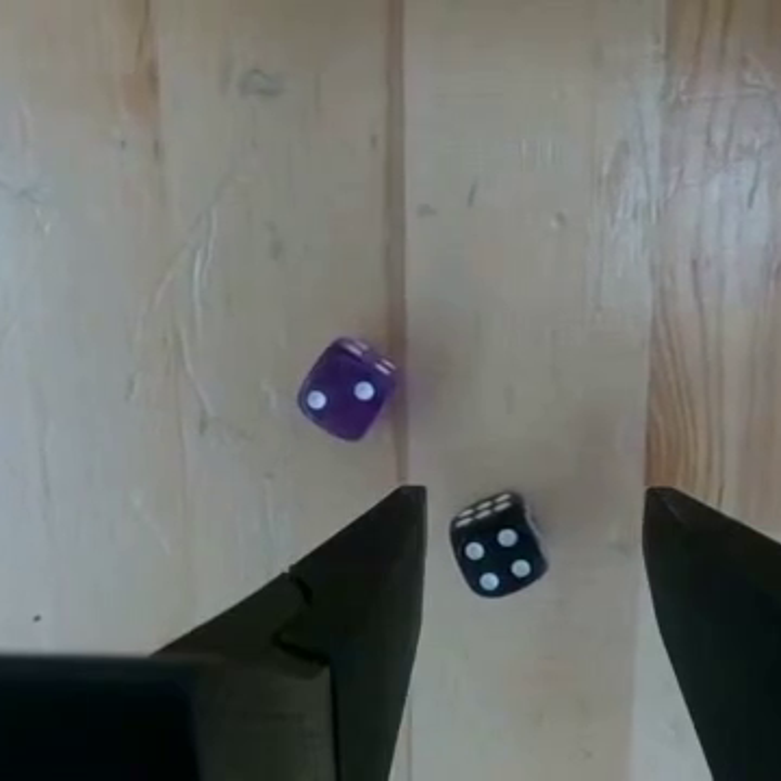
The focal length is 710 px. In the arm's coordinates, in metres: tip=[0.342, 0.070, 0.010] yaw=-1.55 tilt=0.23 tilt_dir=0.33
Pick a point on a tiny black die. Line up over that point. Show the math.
Tiny black die: pixel (497, 543)
Going straight down, the gripper lands at: (536, 478)
Error right in the picture: about -0.007 m
Error up in the picture: about -0.010 m
Picture right, in the arm's axes = (cos(yaw), sin(yaw)) = (cos(-1.55), sin(-1.55)) = (0.021, -1.000)
Picture up, in the arm's axes = (-sin(yaw), cos(yaw)) = (1.000, 0.021)
Move = error right * picture right + error up * picture up = -0.007 * (0.021, -1.000) + (-0.010) * (1.000, 0.021) = (-0.010, 0.007) m
New position = tip + move = (0.342, 0.070) + (-0.010, 0.007) = (0.332, 0.077) m
Distance to move = sqrt((-0.010)^2 + 0.007^2) = 0.012 m
Lined up to begin with (within 0.02 m)? 0.012 < 0.02, so yes
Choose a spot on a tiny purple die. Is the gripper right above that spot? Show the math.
Tiny purple die: pixel (350, 391)
Going straight down, the gripper lands at: (536, 478)
Error right in the picture: about -0.031 m
Error up in the picture: about 0.018 m
Picture right, in the arm's axes = (cos(yaw), sin(yaw)) = (cos(-1.55), sin(-1.55)) = (0.021, -1.000)
Picture up, in the arm's axes = (-sin(yaw), cos(yaw)) = (1.000, 0.021)
Move = error right * picture right + error up * picture up = -0.031 * (0.021, -1.000) + 0.018 * (1.000, 0.021) = (0.017, 0.031) m
New position = tip + move = (0.342, 0.070) + (0.017, 0.031) = (0.359, 0.101) m
Distance to move = sqrt(0.017^2 + 0.031^2) = 0.035 m
Lined up (within 0.02 m)? 0.035 >= 0.02, so no
